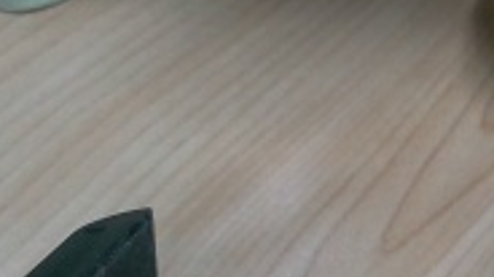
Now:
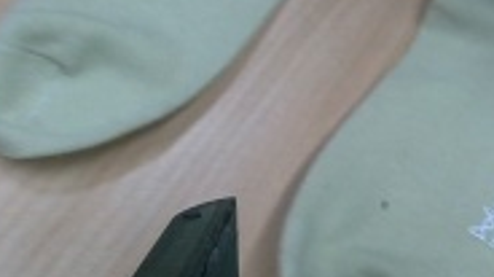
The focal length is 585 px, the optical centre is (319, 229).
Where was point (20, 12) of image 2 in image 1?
out of view
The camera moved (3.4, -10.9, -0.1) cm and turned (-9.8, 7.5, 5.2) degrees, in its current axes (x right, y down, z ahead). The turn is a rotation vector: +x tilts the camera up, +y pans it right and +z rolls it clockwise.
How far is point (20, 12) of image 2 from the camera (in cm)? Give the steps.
Match in image 1: out of view, so can't triangulate
Estimated depth ≈ 19.1 cm
